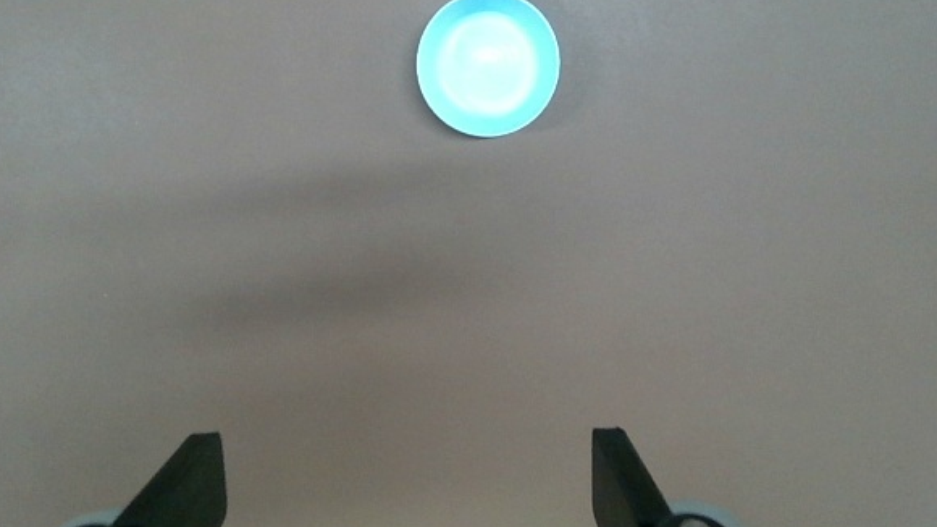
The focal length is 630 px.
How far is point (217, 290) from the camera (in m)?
0.625
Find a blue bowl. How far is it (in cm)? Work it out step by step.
Location: (487, 49)
Opposite edges: (417, 63), (559, 63)
Apparent span = 559 - 417 = 142 px
True span ~ 12.4 cm
Depth = focal length * true span / apparent span = 630 * 12.4 / 142 = 55.0 cm
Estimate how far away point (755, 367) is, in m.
0.620
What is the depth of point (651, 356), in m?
0.621
